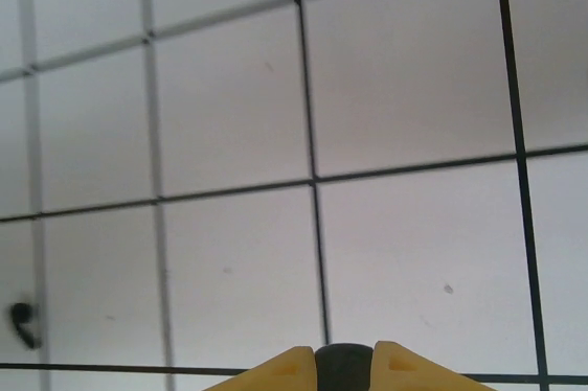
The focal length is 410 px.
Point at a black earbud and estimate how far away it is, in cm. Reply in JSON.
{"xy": [22, 313], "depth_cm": 26.8}
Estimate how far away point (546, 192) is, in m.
0.183
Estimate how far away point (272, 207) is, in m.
0.223
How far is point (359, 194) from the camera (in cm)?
20.8
